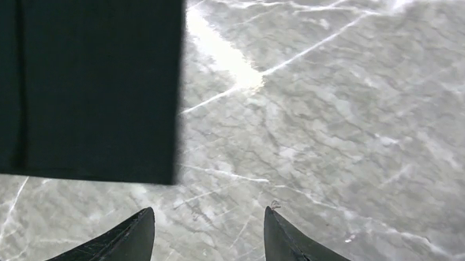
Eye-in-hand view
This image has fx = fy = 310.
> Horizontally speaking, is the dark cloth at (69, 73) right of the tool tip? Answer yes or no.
no
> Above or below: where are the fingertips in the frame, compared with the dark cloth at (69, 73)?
below
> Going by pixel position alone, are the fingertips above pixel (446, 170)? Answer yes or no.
no
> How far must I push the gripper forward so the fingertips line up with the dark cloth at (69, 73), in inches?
roughly 7.2 inches
